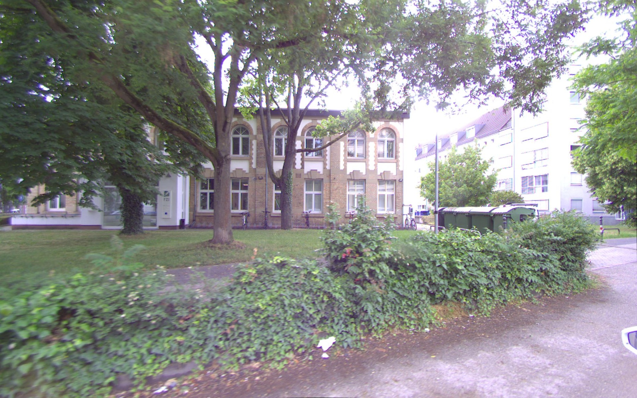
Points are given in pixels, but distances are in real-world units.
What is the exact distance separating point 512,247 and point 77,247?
1018 cm

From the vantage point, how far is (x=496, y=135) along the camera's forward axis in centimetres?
4849

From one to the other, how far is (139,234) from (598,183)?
1151 inches

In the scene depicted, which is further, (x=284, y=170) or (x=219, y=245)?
(x=284, y=170)

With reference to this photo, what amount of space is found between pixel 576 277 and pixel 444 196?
3065 centimetres

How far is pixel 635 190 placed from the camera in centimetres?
2233

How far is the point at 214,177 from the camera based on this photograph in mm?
9053

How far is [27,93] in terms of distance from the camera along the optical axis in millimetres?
8936

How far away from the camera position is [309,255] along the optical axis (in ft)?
26.2

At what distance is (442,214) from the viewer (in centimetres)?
1704

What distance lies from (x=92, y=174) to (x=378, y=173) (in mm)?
16558

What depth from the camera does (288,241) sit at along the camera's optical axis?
1077cm

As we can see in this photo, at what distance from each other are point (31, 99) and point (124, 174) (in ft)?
10.8

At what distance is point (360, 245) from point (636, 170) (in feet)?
95.1

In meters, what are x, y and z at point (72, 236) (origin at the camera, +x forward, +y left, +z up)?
(11.88, 9.03, -1.24)

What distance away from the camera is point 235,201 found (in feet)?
86.8

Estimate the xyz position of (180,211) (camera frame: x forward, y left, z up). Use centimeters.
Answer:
(2092, 900, -64)

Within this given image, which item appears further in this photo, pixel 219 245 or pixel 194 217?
pixel 194 217

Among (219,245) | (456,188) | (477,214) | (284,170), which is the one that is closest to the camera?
(219,245)

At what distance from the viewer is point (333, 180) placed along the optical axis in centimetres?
2207

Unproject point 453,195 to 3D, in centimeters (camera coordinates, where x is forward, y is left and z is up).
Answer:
(3744, -1514, 66)

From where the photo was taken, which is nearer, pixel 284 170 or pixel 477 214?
pixel 477 214

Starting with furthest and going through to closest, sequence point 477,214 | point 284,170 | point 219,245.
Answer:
point 284,170, point 477,214, point 219,245
